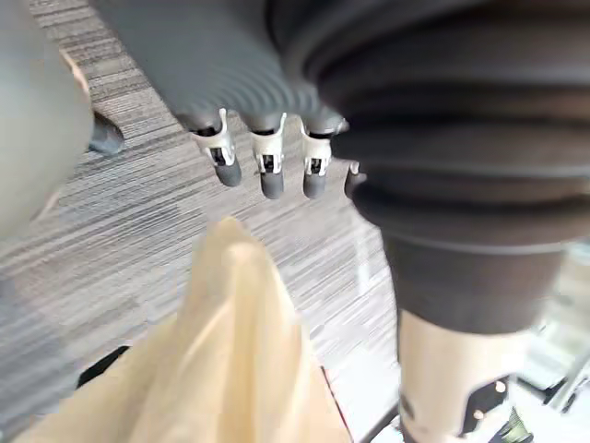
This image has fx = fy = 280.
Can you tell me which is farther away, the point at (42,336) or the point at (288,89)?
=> I'd go with the point at (42,336).
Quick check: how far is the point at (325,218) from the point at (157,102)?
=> My estimate is 19.3 in.
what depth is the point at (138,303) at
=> 27.5 in from the camera.
